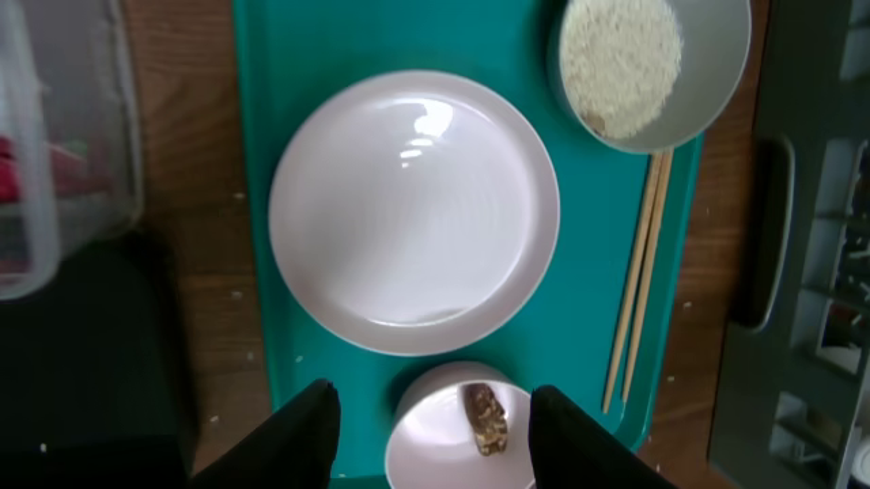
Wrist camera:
- object width the white plate at x=415, y=203 (centimeters): 18.3
- the bowl at x=437, y=461 z-depth (centimeters): 34.3
- depth of the white plate at x=415, y=203 (centimeters): 29.4
